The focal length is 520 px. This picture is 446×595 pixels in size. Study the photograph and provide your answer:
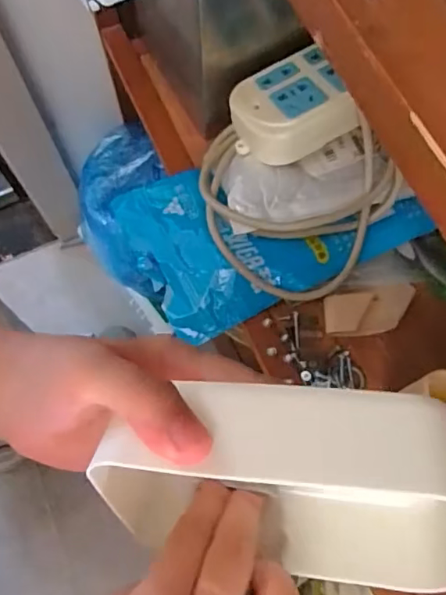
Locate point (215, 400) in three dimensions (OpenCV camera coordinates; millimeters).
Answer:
(-3, 36, 183)

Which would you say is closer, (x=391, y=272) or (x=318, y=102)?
(x=318, y=102)

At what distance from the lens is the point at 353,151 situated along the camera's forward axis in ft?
1.40

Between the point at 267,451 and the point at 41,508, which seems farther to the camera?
the point at 41,508

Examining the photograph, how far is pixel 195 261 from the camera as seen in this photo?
0.42 m

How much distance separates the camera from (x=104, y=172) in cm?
60.5

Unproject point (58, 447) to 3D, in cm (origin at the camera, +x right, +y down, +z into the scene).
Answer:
(-7.1, 6.5, 22.0)

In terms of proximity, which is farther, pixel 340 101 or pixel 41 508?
pixel 41 508

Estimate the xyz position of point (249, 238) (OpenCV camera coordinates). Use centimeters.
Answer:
(2.1, -4.7, 42.3)

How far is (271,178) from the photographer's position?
0.41 meters

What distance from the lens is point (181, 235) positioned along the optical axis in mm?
438

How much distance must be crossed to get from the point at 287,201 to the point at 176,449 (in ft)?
0.90

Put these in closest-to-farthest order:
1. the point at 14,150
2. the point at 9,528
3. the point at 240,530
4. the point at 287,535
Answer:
the point at 240,530
the point at 287,535
the point at 14,150
the point at 9,528

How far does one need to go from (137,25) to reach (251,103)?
0.18m

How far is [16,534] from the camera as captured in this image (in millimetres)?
668

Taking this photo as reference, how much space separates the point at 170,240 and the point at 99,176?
216 mm

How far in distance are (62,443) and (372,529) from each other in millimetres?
138

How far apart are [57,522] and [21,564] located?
0.222 ft

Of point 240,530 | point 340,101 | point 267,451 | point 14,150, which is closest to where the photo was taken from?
point 267,451

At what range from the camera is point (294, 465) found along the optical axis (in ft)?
0.53

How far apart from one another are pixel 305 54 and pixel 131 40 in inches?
7.71

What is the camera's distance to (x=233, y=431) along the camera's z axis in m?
0.17

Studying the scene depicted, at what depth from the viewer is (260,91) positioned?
404 millimetres
